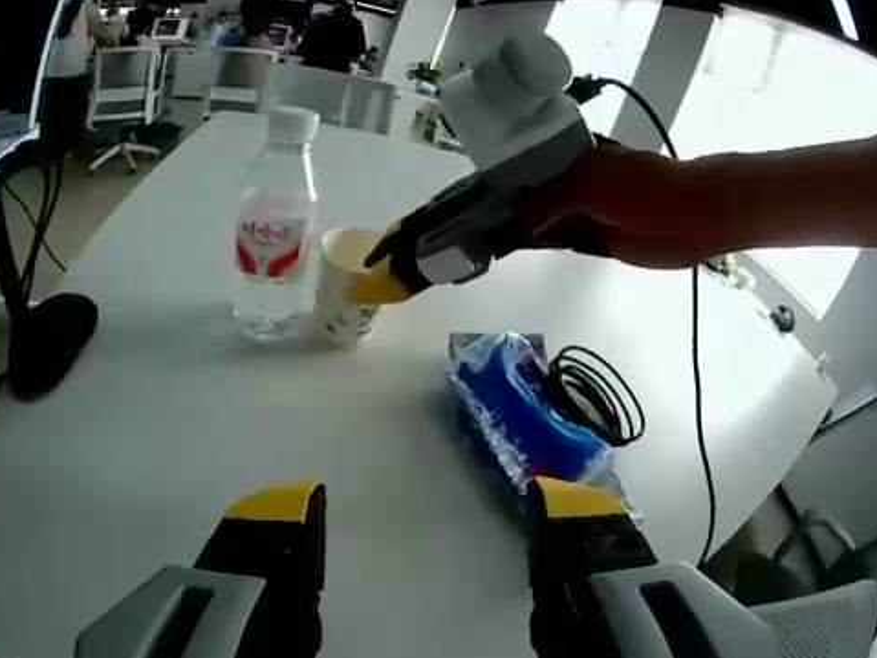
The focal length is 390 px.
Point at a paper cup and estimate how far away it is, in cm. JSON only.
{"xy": [345, 319], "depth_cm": 29.1}
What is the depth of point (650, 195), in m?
0.161
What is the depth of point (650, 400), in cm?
40.1
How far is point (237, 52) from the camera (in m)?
1.855
